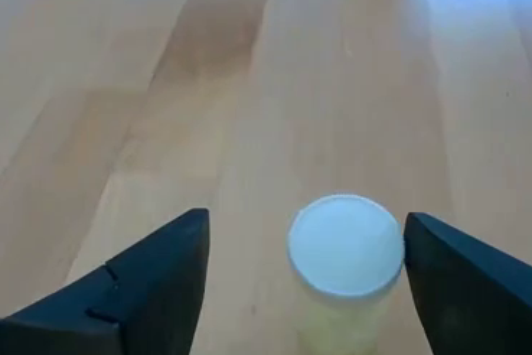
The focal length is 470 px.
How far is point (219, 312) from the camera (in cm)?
15.9
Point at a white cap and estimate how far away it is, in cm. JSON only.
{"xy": [343, 235], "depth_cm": 10.9}
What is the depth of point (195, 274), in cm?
8.9
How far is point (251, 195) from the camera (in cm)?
18.9
